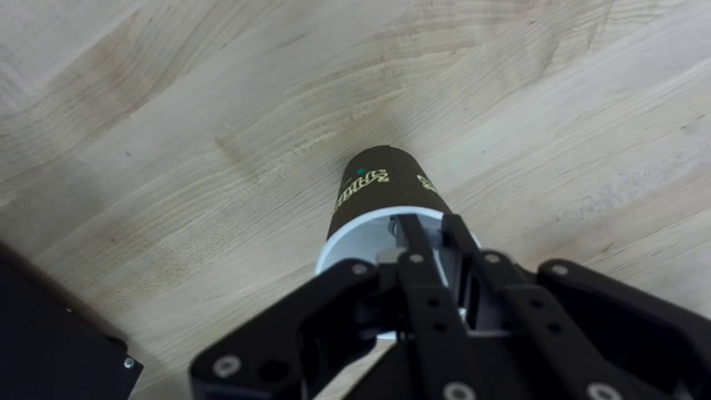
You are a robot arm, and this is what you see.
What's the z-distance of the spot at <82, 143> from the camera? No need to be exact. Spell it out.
Twenty-eight centimetres.
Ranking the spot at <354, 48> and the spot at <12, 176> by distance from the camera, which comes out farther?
The spot at <12, 176>.
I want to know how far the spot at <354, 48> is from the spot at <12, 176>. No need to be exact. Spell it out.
Twenty-six centimetres.
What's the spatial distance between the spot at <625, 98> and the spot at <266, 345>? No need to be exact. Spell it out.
Twenty-nine centimetres.
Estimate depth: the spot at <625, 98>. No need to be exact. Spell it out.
Twenty-eight centimetres.
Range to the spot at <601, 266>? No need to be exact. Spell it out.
Thirty-five centimetres.
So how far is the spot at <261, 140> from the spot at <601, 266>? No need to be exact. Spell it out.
Thirty centimetres.
